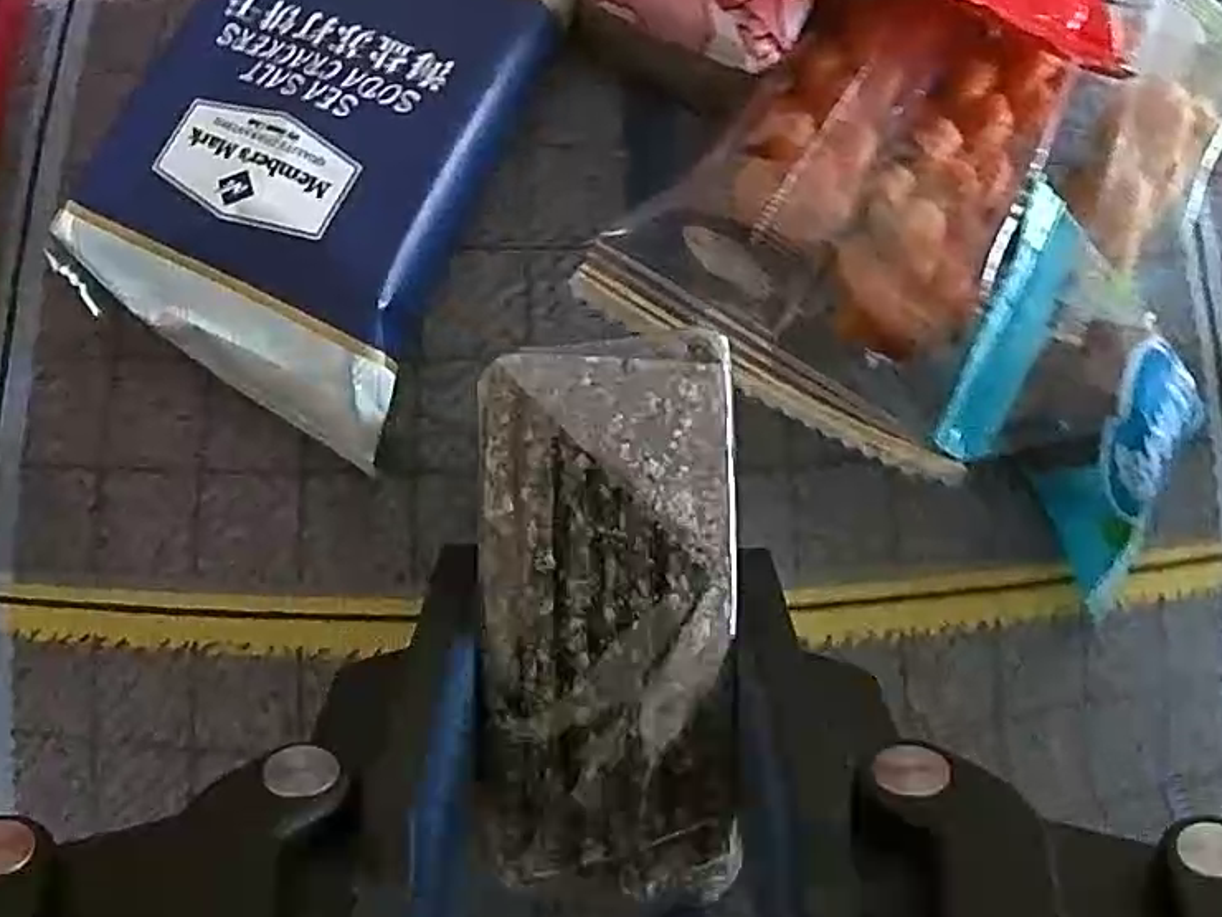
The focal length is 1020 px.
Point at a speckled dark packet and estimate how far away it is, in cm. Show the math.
Position in the image: (608, 445)
Edge pixels: (482, 619), (733, 616)
Apparent size = sqrt((733 - 482)^2 + (619 - 616)^2) = 251 px
True size ≈ 2.6 cm
Depth = focal length * true size / apparent size = 1020 * 2.6 / 251 = 10.6 cm
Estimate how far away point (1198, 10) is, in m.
0.154
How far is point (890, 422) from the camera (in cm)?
13.3
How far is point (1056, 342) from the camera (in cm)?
13.3
